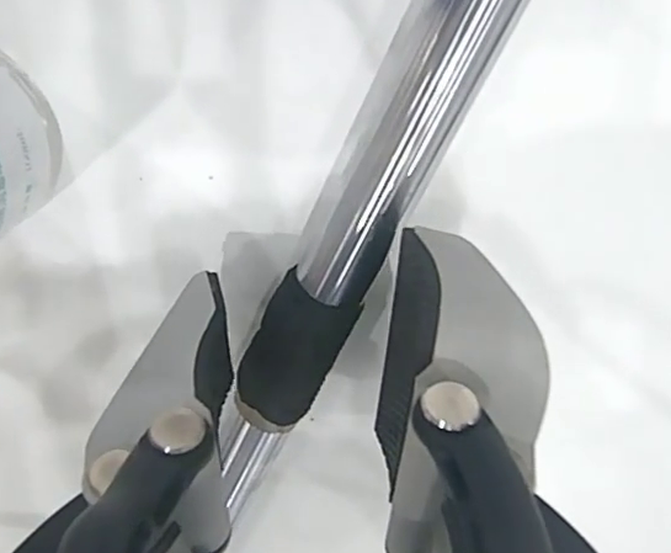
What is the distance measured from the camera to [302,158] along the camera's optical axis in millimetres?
124

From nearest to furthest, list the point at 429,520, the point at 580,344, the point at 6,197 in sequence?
the point at 429,520
the point at 6,197
the point at 580,344

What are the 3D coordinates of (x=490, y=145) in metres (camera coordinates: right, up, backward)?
(0.031, 0.026, -0.120)

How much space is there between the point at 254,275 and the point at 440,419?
6.9 centimetres

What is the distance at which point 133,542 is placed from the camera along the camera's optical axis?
0.231 ft

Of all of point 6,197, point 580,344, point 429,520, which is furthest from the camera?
point 580,344

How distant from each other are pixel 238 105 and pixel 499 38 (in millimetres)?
52

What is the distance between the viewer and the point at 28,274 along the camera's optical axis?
14.0 cm

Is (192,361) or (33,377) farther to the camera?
(33,377)

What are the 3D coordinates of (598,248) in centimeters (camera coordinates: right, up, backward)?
(5.7, 0.5, -13.1)

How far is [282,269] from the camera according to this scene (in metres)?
0.137

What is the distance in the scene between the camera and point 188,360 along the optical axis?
9.9 centimetres

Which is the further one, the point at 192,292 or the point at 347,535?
the point at 347,535

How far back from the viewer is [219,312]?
11.0cm

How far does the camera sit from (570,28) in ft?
0.357

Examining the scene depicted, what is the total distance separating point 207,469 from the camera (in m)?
0.082

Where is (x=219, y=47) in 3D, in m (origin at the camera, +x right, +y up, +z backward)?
(-0.023, 0.044, -0.113)

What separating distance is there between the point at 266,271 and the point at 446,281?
0.162ft

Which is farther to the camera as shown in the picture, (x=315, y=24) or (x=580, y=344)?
(x=580, y=344)

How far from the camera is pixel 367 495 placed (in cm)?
17.2

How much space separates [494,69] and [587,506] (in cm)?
12.6

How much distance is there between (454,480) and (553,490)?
4.23 inches

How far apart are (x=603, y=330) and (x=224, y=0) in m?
0.111
